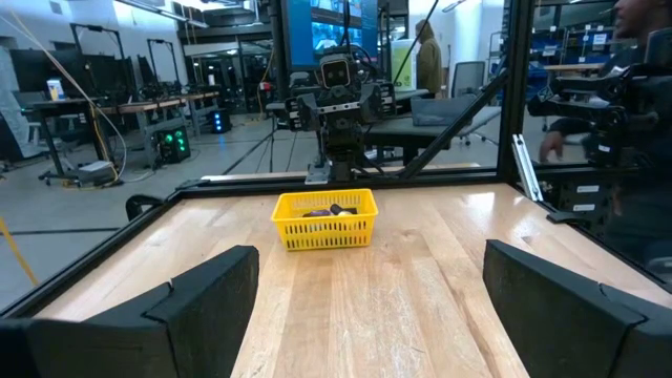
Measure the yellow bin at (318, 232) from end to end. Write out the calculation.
Physical size ≈ 14.0 cm
Edge pixels: (275, 223), (375, 216)
Size in the image = √((375 − 275)² + (223 − 216)²) = 100 px
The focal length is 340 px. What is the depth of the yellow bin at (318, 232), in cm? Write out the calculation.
Depth = focal length × physical size / size in the image = 340 × 14.0 / 100 = 47.6 cm
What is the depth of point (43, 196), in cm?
345.9
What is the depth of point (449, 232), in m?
0.53
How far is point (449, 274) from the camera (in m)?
0.43
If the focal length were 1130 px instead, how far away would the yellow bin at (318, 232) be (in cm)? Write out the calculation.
Depth = focal length × physical size / size in the image = 1130 × 14.0 / 100 = 158.2 cm
